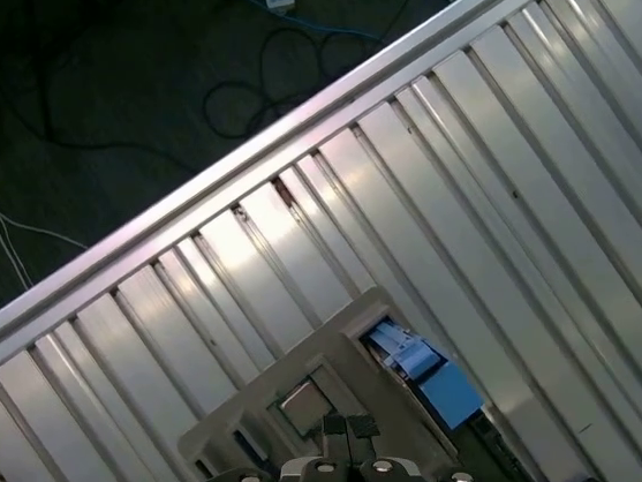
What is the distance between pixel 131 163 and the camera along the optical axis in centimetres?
120.0

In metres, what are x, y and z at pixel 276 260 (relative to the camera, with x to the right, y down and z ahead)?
(-0.037, 0.016, 0.379)

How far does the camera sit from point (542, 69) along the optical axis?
402 millimetres

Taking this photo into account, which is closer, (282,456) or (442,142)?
(282,456)

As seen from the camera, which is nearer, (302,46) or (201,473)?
(201,473)

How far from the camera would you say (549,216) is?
390 mm

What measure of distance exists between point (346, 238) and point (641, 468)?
1.037 ft

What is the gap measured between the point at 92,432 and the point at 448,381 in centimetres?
29.8

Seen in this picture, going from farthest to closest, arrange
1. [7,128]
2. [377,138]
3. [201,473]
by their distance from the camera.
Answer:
[7,128]
[377,138]
[201,473]

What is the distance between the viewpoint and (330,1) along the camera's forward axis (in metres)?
1.270

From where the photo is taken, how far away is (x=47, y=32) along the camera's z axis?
47.55 inches

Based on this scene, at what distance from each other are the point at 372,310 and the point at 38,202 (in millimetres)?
1141

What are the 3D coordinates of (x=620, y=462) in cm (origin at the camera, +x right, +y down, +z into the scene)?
(25.2, 18.7, 37.5)

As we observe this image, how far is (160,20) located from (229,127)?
1.126 ft

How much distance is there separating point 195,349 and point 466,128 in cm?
29.4

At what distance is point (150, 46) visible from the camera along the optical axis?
1.225 meters

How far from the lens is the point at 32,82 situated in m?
1.199

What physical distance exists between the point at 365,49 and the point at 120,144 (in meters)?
0.705

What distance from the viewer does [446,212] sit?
38.7cm

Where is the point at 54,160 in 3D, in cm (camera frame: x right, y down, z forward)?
(-69.7, -21.0, 119.1)

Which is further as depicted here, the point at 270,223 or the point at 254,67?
the point at 254,67

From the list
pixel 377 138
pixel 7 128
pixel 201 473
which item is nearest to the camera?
pixel 201 473

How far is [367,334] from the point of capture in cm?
33.5
